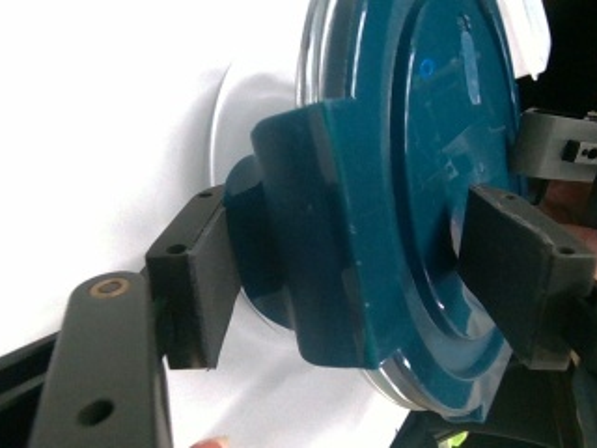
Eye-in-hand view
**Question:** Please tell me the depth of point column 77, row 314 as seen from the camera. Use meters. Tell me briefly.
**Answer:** Seen from the camera, point column 77, row 314 lies at a depth of 0.066 m.

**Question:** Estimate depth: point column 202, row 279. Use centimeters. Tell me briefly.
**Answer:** The range from the camera to point column 202, row 279 is 7.8 cm.

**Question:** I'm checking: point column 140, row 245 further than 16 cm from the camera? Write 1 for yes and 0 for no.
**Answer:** 0

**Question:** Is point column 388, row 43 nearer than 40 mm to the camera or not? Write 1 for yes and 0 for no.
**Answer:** 0

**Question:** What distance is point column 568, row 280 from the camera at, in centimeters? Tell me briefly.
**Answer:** The estimated depth of point column 568, row 280 from the camera is 6.9 cm.

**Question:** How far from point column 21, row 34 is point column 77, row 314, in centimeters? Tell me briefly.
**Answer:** The distance of point column 77, row 314 from point column 21, row 34 is about 8.5 cm.

